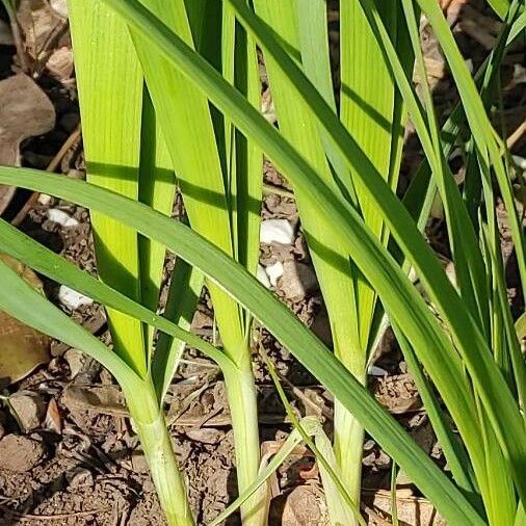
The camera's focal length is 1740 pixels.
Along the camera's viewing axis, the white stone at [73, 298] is 80 centimetres out.
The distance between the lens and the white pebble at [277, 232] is 82 centimetres.
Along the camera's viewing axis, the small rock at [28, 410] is 75 centimetres out.
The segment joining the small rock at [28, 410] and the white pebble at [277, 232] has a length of 15 centimetres.
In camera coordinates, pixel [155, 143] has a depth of 60 centimetres.
